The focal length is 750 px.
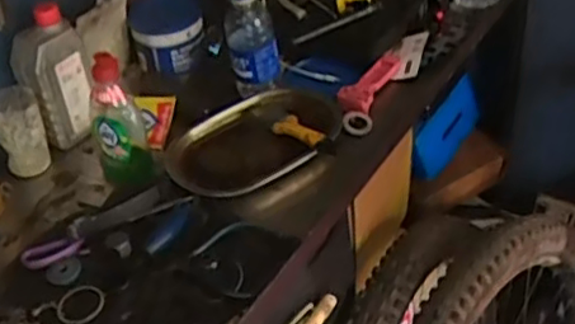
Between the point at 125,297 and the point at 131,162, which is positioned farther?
the point at 131,162

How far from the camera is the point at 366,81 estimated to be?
0.998 meters

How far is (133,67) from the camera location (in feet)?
3.577

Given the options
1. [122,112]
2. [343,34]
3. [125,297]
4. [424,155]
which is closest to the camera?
[125,297]

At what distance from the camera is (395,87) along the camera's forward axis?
1007 mm

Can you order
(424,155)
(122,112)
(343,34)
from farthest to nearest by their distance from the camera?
(424,155) → (343,34) → (122,112)

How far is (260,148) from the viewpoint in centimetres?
93.9

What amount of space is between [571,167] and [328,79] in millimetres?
673

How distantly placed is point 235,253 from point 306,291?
123 mm

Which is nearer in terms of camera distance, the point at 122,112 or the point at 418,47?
the point at 122,112

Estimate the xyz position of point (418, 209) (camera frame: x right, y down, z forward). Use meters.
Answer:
(0.237, 0.085, 1.372)

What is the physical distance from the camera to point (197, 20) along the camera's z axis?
1.091 meters

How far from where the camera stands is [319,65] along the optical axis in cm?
102.4

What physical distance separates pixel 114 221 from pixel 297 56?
35.5 cm

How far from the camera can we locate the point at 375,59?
105.2 centimetres

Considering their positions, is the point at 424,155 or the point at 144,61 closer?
the point at 144,61

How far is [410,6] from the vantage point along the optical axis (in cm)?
110.0

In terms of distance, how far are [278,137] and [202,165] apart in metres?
0.101

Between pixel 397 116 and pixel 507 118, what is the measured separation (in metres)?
0.546

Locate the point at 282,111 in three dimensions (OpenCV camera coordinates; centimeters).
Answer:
(-0.7, -6.7, 98.6)

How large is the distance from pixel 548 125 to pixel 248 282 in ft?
2.750

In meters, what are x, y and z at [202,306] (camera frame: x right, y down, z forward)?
(-0.086, 0.146, 0.759)

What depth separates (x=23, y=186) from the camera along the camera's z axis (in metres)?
0.935
